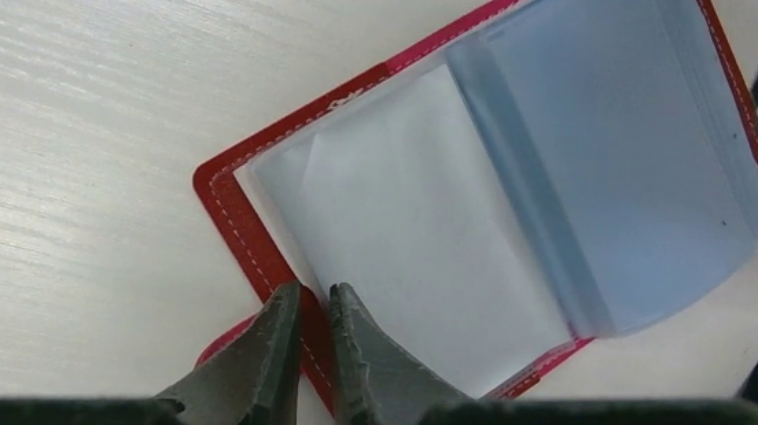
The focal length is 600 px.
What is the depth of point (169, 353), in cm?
15.4
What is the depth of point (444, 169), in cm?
16.0
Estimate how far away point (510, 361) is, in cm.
17.3
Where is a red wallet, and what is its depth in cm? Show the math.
Pixel: (582, 266)
Endpoints: (428, 36), (597, 334)
Apparent size = √((597 − 428)² + (334 − 36)²) = 343 px
Real size ≈ 9.9 cm
Depth = focal length × real size ÷ apparent size = 600 × 9.9 ÷ 343 = 17.3 cm
